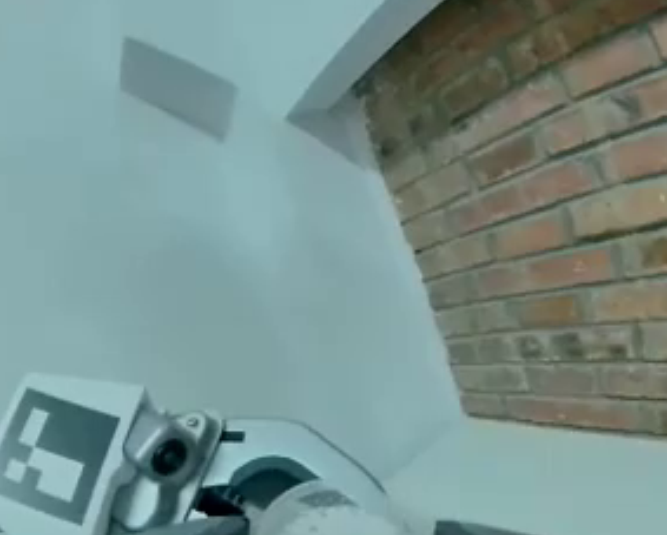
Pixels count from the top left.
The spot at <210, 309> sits 0.633 metres from the camera.
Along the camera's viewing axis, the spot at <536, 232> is 0.482 metres out.
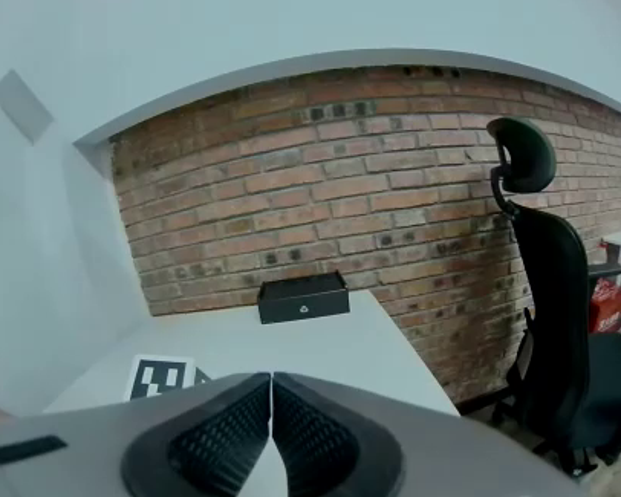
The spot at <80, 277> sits 0.469 metres from the camera.
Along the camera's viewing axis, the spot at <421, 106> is 0.659 metres out.
